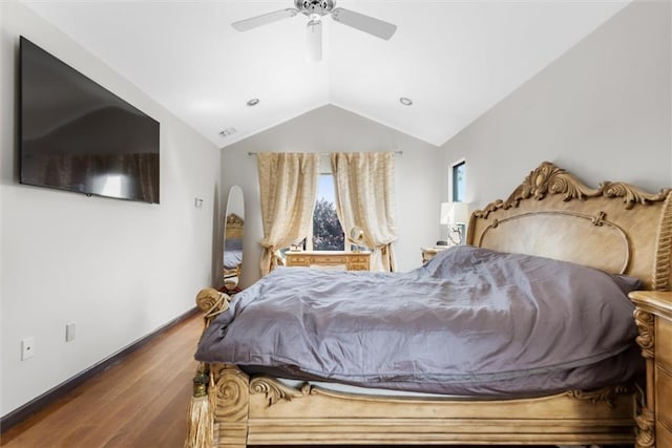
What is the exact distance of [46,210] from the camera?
6.28 feet

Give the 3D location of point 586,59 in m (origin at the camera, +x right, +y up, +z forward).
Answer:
(1.56, 1.03, 2.04)

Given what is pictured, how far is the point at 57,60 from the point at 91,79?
0.36 m

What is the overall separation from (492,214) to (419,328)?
198 centimetres

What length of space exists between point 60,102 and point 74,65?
1.29 feet

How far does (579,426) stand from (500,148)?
2.37 metres

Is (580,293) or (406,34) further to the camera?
(406,34)

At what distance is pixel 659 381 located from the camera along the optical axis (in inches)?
45.3

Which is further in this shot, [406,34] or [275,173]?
[275,173]

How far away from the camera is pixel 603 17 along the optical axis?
188 cm

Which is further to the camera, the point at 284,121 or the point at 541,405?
the point at 284,121

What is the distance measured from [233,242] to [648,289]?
14.3 ft

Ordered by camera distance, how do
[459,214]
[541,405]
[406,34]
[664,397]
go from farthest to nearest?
1. [459,214]
2. [406,34]
3. [541,405]
4. [664,397]

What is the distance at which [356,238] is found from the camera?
470 centimetres

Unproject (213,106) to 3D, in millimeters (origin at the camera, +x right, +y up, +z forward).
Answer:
(-1376, 1323, 3668)

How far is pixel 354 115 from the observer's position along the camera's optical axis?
4934mm

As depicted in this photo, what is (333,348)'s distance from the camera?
1.35 meters

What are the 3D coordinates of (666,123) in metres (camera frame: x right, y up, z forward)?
(1.55, 0.47, 1.53)

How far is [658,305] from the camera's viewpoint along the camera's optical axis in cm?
108

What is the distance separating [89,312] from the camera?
7.41 ft

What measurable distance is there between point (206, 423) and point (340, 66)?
3.52 metres

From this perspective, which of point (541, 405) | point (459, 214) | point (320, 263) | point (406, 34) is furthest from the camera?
point (320, 263)

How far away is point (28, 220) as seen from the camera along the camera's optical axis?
1.81 meters
